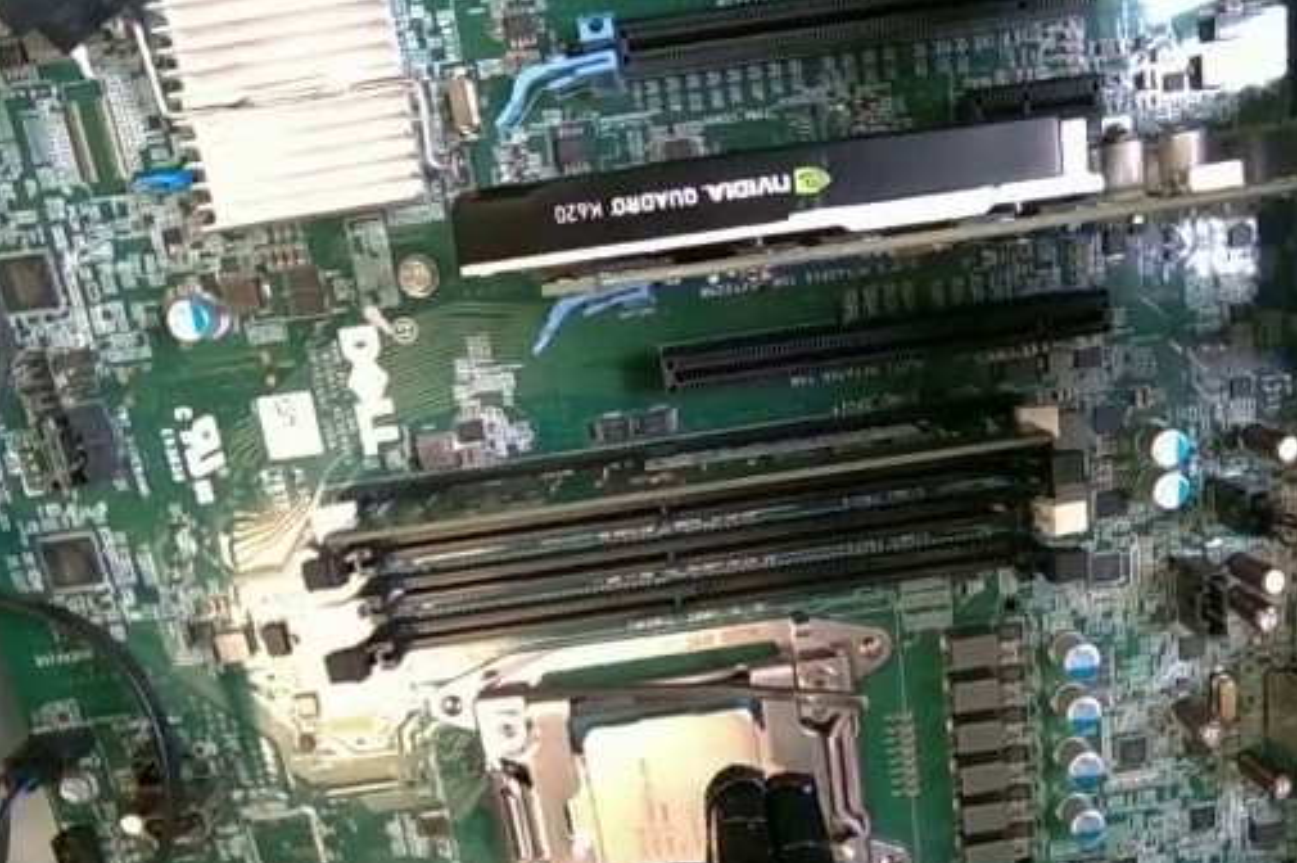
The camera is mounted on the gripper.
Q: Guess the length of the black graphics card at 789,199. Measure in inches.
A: 3.4 in
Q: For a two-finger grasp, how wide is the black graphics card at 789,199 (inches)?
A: 0.5 in
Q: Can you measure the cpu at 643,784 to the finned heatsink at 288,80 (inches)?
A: 6.2 in
